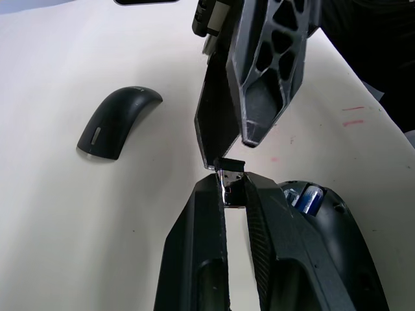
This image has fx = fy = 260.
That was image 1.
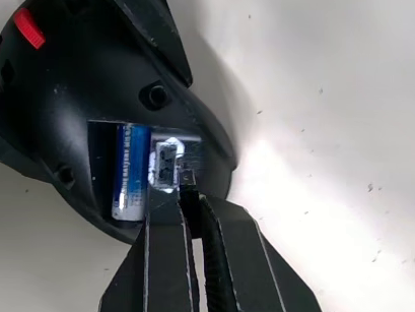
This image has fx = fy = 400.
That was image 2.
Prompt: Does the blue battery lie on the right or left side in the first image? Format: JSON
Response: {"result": "right"}

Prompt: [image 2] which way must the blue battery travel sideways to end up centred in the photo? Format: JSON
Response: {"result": "right"}

